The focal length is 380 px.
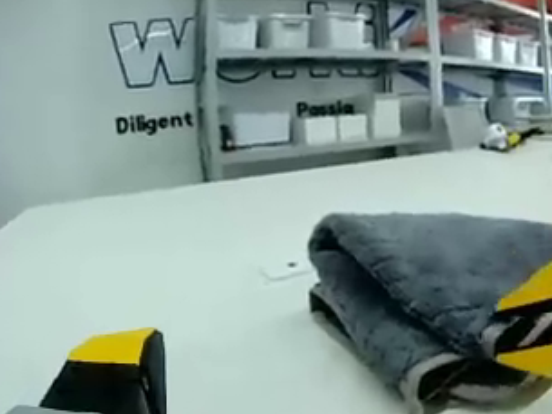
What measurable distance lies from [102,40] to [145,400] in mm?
2556

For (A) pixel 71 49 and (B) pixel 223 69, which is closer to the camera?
(A) pixel 71 49

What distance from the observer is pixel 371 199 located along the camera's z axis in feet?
2.04

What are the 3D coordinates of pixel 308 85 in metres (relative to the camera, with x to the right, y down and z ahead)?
(0.218, -0.869, 2.668)

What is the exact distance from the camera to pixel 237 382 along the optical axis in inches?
8.57

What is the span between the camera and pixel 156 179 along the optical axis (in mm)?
2451

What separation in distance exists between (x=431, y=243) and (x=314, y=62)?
2.57 metres

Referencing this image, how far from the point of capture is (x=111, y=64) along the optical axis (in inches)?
86.15

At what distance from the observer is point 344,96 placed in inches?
109.37

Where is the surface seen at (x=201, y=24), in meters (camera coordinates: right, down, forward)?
(-0.522, -1.134, 2.238)

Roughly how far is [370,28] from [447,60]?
2.352 feet

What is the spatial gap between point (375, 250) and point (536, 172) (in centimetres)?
68.5

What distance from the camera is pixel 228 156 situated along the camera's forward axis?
211.9cm

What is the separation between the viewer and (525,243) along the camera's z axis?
216 millimetres

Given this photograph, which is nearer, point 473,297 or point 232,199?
point 473,297

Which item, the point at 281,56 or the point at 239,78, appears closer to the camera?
the point at 281,56

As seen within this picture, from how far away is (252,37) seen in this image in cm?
204.5

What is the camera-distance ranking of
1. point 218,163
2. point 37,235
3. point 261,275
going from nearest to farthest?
point 261,275 → point 37,235 → point 218,163

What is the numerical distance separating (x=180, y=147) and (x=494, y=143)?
1936mm

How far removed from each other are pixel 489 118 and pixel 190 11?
2.67 metres

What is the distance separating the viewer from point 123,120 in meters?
2.30

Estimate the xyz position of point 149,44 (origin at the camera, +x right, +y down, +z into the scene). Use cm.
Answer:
(-87.1, -101.1, 225.6)

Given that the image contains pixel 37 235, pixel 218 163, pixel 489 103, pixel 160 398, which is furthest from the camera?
pixel 489 103
